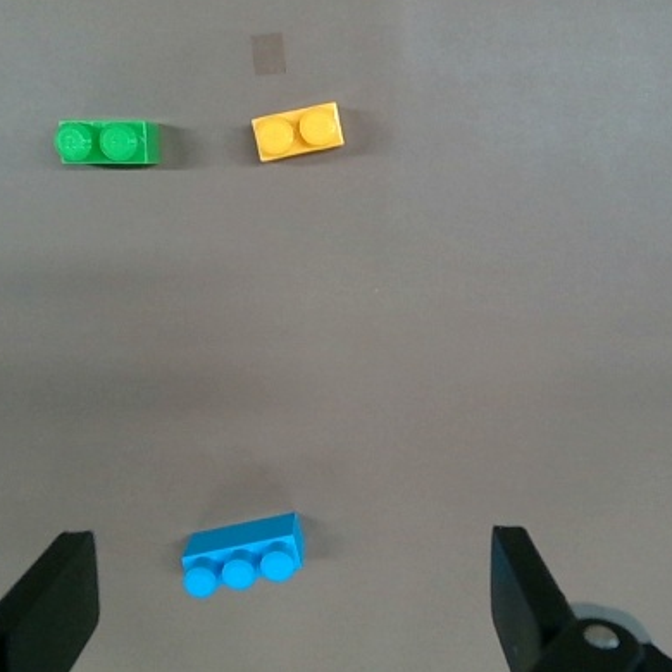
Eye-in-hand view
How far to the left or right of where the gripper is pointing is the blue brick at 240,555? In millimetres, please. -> Approximately 71 mm left.
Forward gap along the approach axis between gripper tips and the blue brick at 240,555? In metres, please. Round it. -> 0.36 m from the fingertips.
